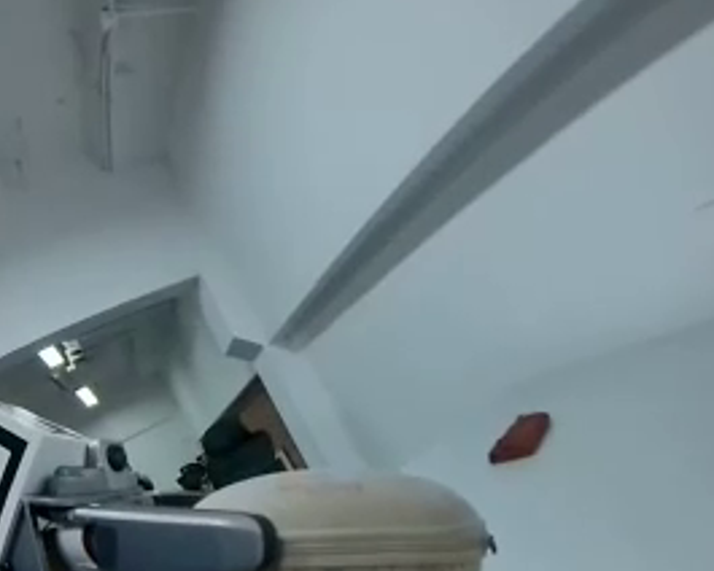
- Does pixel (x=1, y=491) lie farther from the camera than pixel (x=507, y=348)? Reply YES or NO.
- NO
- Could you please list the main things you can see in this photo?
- Rounded beige object, grey metallic part, reddish wall object, ceiling beam, lights
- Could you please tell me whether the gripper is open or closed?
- It can't be clearly determined
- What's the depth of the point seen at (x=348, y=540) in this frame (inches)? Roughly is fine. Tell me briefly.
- 6 inches.
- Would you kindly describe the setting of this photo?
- Indoor room with pale walls
